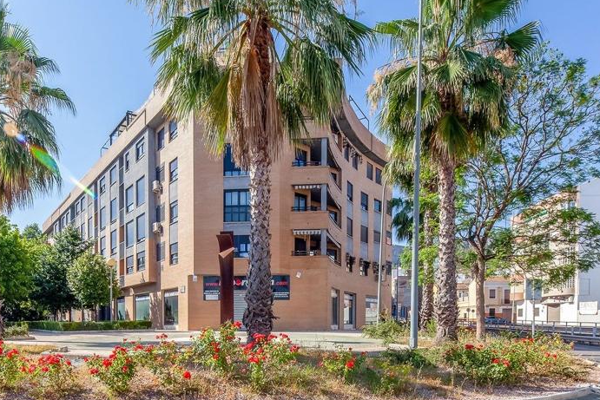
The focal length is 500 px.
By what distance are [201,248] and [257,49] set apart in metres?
20.8

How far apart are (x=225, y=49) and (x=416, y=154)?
5.54m

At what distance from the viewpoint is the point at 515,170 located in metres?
15.8

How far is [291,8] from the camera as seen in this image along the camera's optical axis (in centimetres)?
1087

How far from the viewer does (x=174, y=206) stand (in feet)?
112

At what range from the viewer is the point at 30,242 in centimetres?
4174

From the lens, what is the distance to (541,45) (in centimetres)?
1462

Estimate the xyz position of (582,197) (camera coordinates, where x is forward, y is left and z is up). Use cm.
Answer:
(4989, -2826, 26)

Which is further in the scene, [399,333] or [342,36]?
[399,333]

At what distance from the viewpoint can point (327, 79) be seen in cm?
1081

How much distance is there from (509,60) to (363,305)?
3123 centimetres

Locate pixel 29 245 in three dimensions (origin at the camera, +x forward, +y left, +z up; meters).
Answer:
(38.62, 20.97, -3.51)

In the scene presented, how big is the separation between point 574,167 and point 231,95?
420 inches

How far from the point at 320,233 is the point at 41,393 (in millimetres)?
24051

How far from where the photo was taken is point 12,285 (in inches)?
1238

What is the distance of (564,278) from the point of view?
52.4 ft

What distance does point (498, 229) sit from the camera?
16.4 m

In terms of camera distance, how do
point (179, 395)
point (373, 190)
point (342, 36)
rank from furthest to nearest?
point (373, 190)
point (342, 36)
point (179, 395)

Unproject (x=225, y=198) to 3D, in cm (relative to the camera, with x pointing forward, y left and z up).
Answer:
(3099, 465, 11)

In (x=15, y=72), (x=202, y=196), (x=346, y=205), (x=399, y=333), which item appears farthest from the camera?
(x=346, y=205)

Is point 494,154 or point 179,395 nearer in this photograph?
point 179,395

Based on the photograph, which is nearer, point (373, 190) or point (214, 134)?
point (214, 134)

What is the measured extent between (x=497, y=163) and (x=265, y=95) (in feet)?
27.5
